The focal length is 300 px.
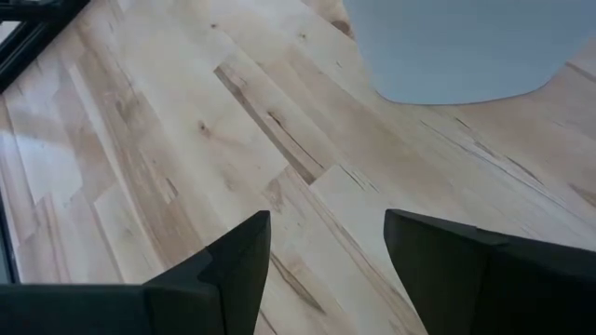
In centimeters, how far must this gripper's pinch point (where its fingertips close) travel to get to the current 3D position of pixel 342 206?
15.8

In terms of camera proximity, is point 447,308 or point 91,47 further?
point 91,47

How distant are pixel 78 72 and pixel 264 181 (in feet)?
1.285

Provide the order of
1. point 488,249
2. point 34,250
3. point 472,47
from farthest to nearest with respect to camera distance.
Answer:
1. point 34,250
2. point 472,47
3. point 488,249

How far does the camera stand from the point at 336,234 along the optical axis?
259 millimetres

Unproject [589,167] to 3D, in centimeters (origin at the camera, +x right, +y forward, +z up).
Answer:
(20.5, 21.1, 0.1)

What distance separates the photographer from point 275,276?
0.878 ft

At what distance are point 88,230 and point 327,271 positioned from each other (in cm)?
30.2

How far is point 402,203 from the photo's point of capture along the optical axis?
24.8cm

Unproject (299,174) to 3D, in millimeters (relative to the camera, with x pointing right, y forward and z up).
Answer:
(0, 288, -5)

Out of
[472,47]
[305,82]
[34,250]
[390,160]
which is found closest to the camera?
[472,47]

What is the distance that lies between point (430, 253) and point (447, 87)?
0.198 metres

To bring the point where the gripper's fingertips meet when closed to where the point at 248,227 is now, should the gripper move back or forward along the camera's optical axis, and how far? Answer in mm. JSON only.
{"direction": "back", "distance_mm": 19}

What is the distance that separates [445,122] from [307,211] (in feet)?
0.466

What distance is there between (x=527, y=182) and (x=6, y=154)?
2.232 ft

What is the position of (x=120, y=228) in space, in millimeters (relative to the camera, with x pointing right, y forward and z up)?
(-208, 347, -69)

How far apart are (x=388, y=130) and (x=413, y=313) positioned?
0.491 feet

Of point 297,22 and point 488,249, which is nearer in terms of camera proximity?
point 488,249

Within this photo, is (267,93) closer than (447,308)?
No

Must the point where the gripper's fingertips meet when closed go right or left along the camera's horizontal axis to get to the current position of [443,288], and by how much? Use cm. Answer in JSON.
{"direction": "right", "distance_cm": 2.2}

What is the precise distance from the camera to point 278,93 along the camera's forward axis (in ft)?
1.056

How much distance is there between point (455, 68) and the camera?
0.681 feet

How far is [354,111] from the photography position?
0.286 metres

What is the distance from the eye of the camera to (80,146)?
16.28 inches

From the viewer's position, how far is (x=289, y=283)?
26.2 centimetres

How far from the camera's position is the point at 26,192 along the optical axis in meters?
0.427

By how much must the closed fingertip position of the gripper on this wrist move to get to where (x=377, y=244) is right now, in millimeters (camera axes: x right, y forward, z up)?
(54, 136, -43)
